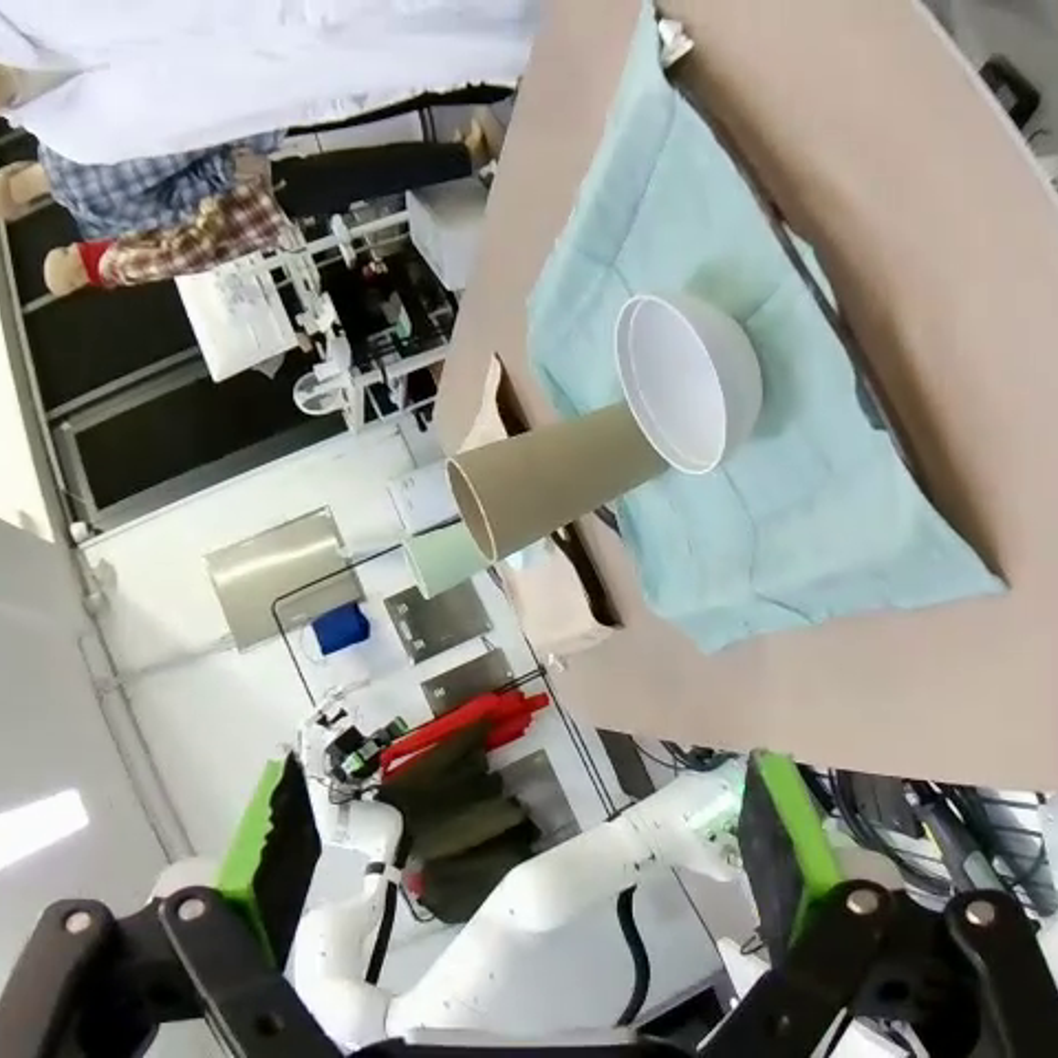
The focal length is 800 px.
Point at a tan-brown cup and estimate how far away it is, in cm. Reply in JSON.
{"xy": [521, 486], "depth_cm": 56.3}
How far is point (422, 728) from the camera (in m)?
4.498
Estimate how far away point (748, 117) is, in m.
0.372
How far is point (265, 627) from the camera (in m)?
4.610
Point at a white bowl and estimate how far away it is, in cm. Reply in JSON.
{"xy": [684, 384], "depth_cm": 49.7}
